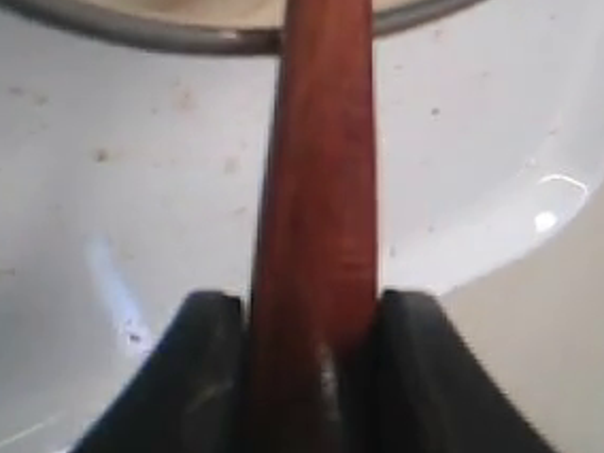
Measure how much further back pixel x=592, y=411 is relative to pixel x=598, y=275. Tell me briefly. By about 0.120 meters.
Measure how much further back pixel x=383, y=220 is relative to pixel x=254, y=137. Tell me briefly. By about 0.056 meters.
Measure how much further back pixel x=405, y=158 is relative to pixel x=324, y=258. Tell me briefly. By about 0.153 meters.
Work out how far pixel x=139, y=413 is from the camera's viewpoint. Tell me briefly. Close to 0.091 meters.
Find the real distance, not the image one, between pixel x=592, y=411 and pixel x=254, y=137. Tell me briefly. Best guess: 0.354 meters.
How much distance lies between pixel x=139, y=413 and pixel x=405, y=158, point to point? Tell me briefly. Close to 0.177 meters.
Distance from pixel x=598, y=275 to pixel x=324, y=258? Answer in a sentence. I'd say 0.316 meters.
